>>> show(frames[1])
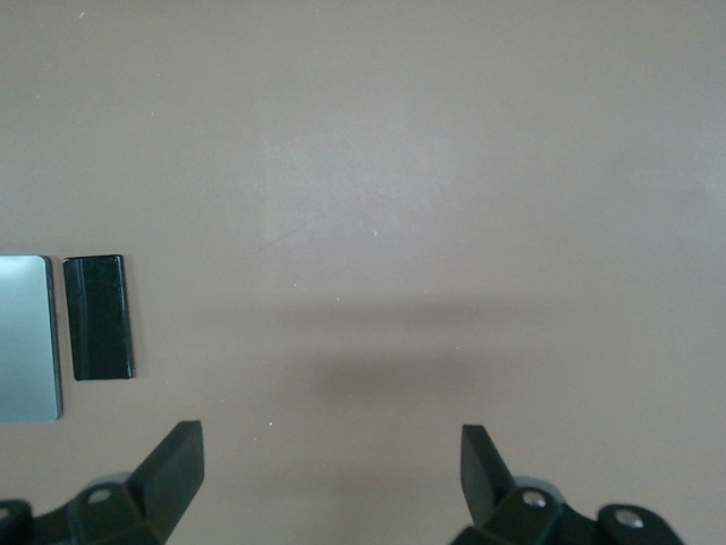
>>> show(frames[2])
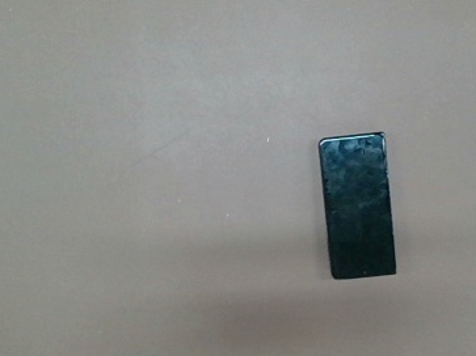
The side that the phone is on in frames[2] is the right.
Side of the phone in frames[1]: left.
